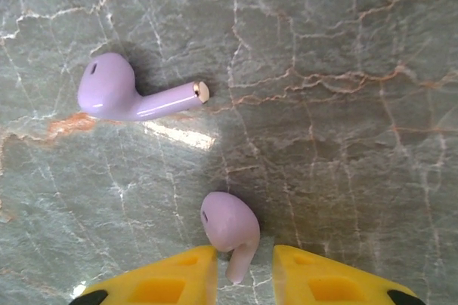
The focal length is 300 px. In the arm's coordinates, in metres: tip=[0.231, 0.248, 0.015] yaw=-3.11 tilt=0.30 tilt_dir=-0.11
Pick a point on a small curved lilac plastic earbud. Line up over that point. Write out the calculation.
Small curved lilac plastic earbud: at (230, 224)
Going straight down, the gripper lands at: (246, 258)
Error right in the picture: about -0.001 m
Error up in the picture: about 0.019 m
Picture right, in the arm's axes = (cos(yaw), sin(yaw)) = (cos(-3.11), sin(-3.11)) = (-1.000, -0.032)
Picture up, in the arm's axes = (-sin(yaw), cos(yaw)) = (0.032, -1.000)
Move = error right * picture right + error up * picture up = -0.001 * (-1.000, -0.032) + 0.019 * (0.032, -1.000) = (0.002, -0.019) m
Goal = tip + move = (0.231, 0.248) + (0.002, -0.019) = (0.233, 0.229) m
Distance to move = sqrt(0.002^2 + (-0.019)^2) = 0.019 m
Lined up to begin with (within 0.02 m)? 0.019 < 0.02, so yes
